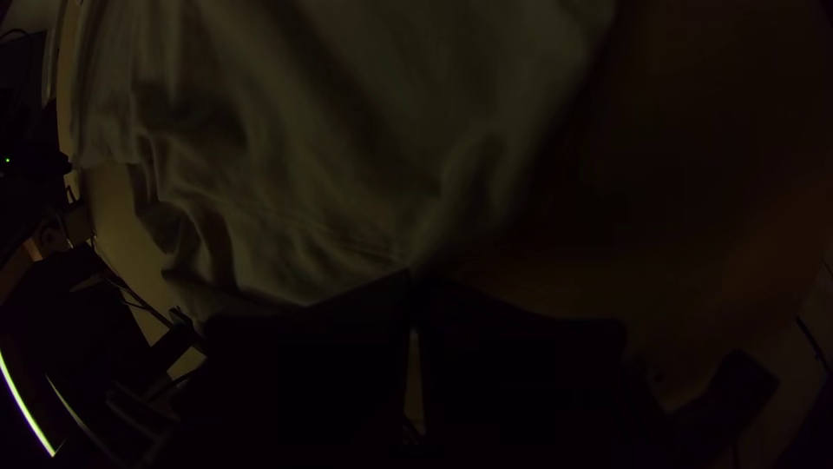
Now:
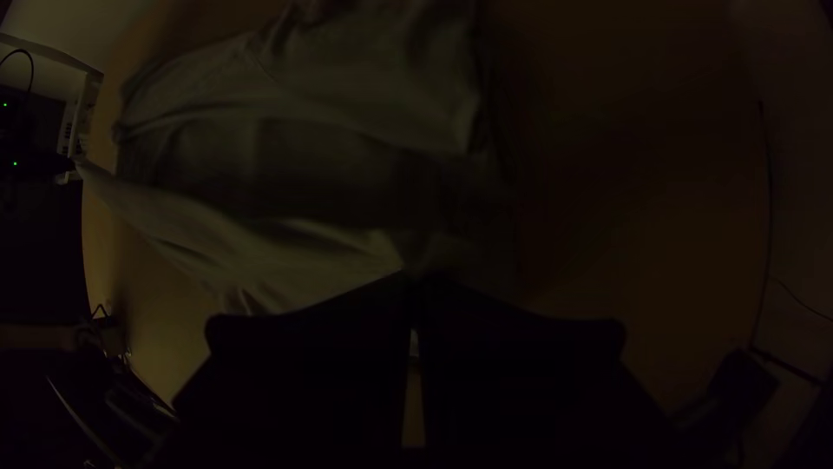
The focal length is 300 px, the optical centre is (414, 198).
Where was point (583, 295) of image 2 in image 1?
[709, 0]
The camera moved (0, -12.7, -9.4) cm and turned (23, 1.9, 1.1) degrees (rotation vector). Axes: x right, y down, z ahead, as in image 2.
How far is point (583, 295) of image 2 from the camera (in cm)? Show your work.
In image 1: (709, 0)
Lens distortion: too large to triangulate
Depth ≈ 17.9 cm
